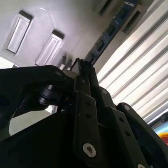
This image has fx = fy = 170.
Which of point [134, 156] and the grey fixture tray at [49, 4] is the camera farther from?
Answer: the grey fixture tray at [49, 4]
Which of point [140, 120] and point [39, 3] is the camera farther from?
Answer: point [39, 3]
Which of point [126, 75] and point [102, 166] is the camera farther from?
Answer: point [126, 75]
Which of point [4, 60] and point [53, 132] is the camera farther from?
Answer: point [4, 60]
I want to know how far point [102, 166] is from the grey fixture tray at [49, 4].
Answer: 19.3 centimeters
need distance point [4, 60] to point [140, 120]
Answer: 21.6 centimeters
